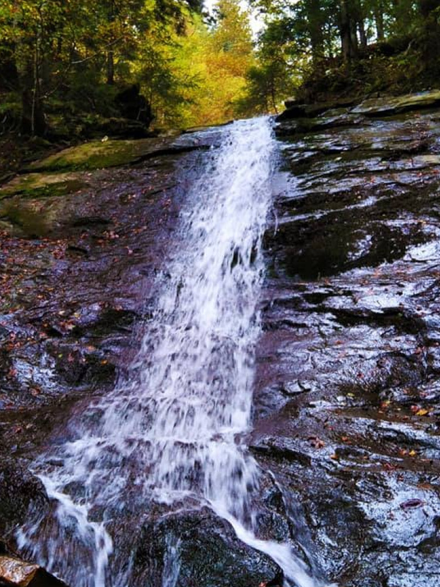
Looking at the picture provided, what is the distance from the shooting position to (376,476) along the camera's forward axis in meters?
4.03

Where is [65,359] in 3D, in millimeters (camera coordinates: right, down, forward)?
(-2112, 896, 6433)

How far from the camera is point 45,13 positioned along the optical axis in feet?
34.4

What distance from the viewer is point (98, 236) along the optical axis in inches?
368

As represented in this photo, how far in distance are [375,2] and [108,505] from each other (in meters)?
15.6

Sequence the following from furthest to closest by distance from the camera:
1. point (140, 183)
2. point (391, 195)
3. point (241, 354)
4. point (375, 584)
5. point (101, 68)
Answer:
point (101, 68), point (140, 183), point (391, 195), point (241, 354), point (375, 584)

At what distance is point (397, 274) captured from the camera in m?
6.67

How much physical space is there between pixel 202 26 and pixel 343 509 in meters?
42.8

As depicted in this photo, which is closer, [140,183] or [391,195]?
[391,195]

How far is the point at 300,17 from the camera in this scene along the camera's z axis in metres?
16.5

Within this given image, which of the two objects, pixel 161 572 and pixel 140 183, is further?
pixel 140 183

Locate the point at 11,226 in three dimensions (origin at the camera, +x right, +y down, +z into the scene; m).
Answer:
(-4.28, -1.36, 9.70)

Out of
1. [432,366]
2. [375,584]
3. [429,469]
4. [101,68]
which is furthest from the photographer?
[101,68]

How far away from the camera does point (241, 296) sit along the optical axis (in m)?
7.48

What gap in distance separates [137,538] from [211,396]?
242 cm

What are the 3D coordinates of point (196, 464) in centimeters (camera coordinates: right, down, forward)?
(-23, 167, 461)

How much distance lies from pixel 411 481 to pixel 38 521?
3.12 meters

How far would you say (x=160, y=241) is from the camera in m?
9.06

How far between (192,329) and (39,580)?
4.62 meters

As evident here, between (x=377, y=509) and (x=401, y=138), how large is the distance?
25.1 feet

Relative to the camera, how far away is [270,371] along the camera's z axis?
234 inches

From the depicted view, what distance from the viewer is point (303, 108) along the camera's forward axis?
12663mm

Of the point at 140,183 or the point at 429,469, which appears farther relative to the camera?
the point at 140,183
